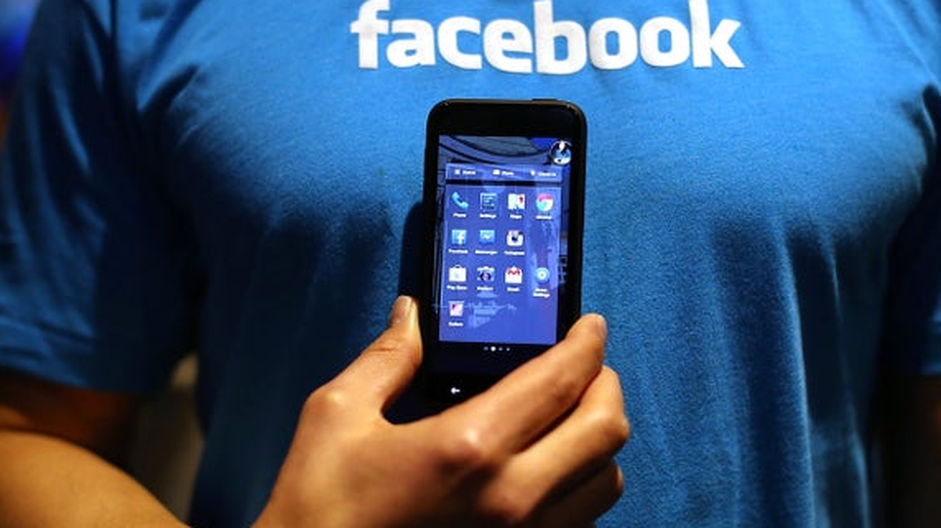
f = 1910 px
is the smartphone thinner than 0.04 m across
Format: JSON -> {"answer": false}
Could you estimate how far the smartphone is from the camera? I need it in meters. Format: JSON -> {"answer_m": 0.804}
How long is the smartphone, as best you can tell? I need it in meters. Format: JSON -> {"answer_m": 0.124}
